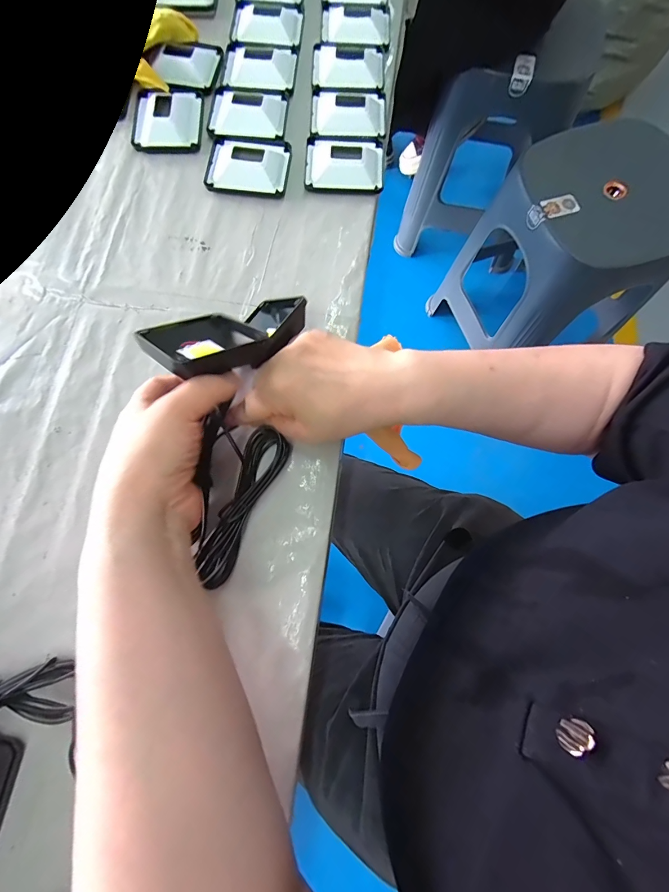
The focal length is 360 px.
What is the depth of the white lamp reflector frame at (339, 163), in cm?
35.7
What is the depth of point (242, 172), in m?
0.349
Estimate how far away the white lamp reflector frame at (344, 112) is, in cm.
37.2
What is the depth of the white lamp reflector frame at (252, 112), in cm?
36.7
